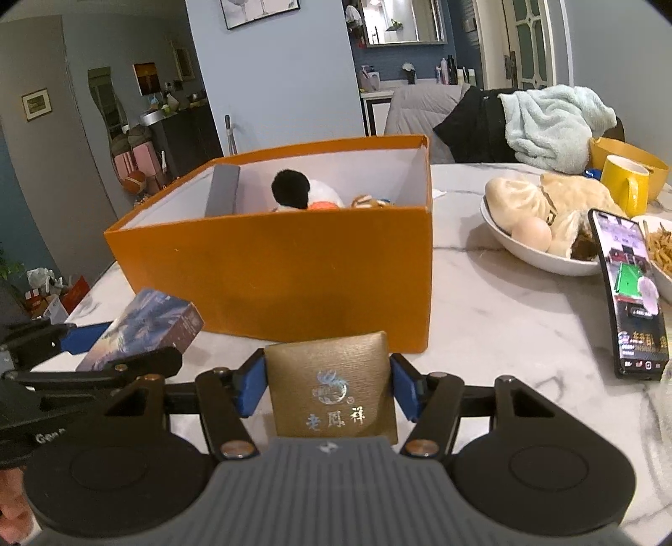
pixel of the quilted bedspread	Quilted bedspread not found
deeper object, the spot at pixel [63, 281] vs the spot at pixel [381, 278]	The spot at pixel [63, 281]
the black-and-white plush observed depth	28.5 centimeters
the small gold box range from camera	11.9 centimeters
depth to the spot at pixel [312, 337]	23.8 centimeters
